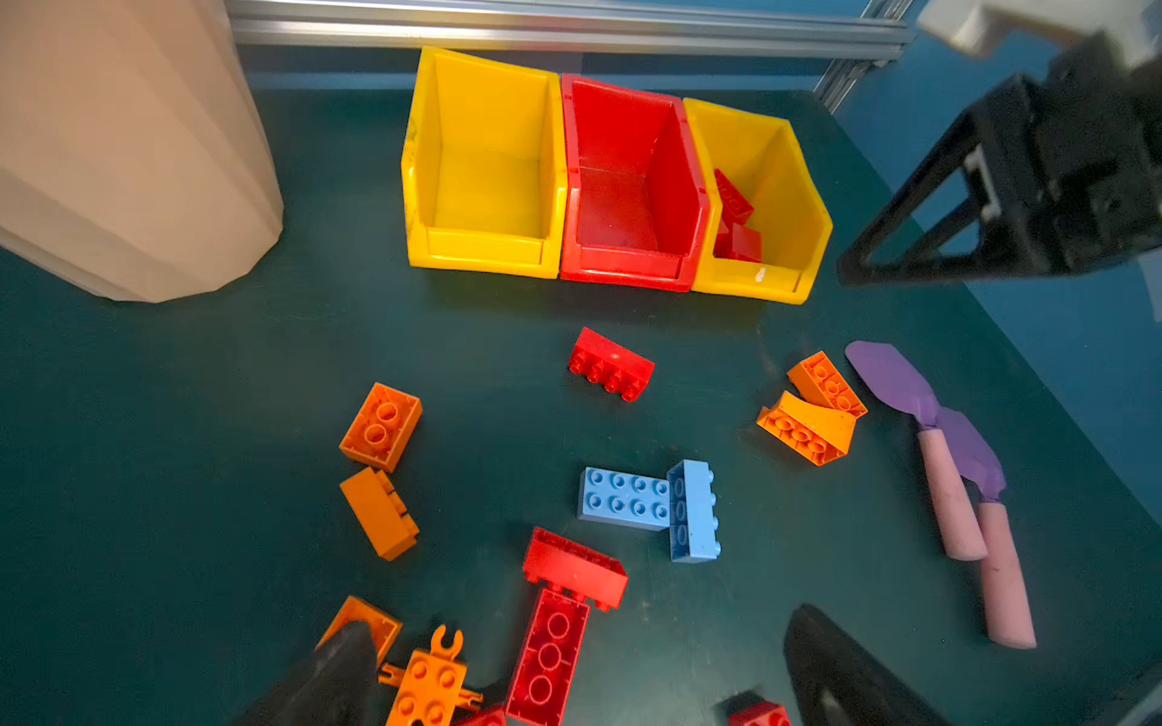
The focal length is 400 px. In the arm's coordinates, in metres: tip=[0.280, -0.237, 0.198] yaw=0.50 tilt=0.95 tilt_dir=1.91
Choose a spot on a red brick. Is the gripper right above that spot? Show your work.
Red brick: pixel (547, 654)
Where the gripper would land: (502, 627)
Gap right in the picture: about 0.026 m
Gap up in the picture: about -0.013 m
Picture right, in the arm's axes = (cos(yaw), sin(yaw)) = (cos(0.50), sin(0.50)) = (0.878, 0.479)
Picture up, in the arm's axes = (-sin(yaw), cos(yaw)) = (-0.479, 0.878)
Move = gap right * picture right + gap up * picture up = 0.026 * (0.878, 0.479) + (-0.013) * (-0.479, 0.878) = (0.029, 0.001) m
New position = tip + move = (0.280, -0.237) + (0.029, 0.001) = (0.309, -0.236) m
Distance to move = sqrt(0.029^2 + 0.001^2) = 0.029 m
Lined up (within 0.02 m)? 0.029 >= 0.02, so no
